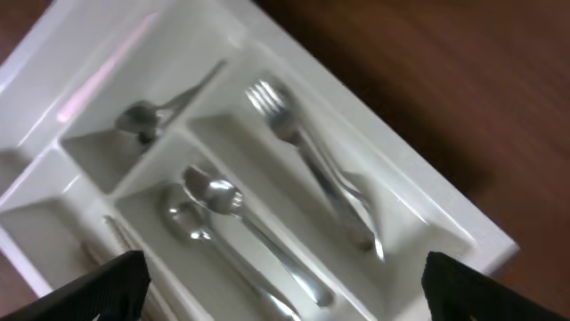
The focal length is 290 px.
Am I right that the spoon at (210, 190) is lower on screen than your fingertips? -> No
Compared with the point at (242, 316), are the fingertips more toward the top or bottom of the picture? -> Top
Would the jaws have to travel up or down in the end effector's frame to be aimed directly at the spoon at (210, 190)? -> Down
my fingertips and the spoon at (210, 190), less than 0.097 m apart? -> No
